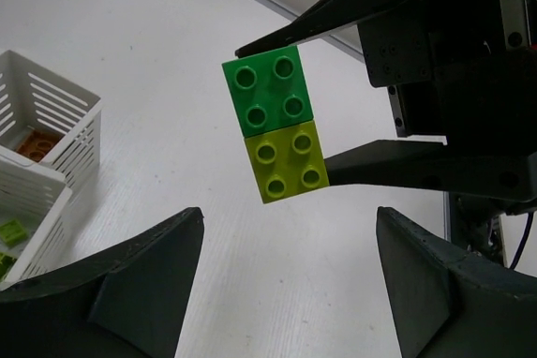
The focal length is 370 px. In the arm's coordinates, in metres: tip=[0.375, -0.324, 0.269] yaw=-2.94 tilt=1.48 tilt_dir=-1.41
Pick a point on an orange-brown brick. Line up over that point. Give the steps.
Orange-brown brick: at (37, 143)
Going straight down, the gripper lands at: (182, 326)
Error right in the image: about -0.164 m
Error up in the image: about 0.144 m
Image right, in the arm's axes = (cos(yaw), sin(yaw)) = (cos(-2.94), sin(-2.94)) = (-0.980, -0.200)
Image up, in the arm's axes = (-sin(yaw), cos(yaw)) = (0.200, -0.980)
Move = error right * image right + error up * image up = -0.164 * (-0.980, -0.200) + 0.144 * (0.200, -0.980) = (0.190, -0.108) m
Target = tip + move = (0.375, -0.324) + (0.190, -0.108) = (0.565, -0.432) m
Length of the move = sqrt(0.190^2 + (-0.108)^2) = 0.219 m
Lined up already (within 0.02 m)? 0.219 >= 0.02, so no
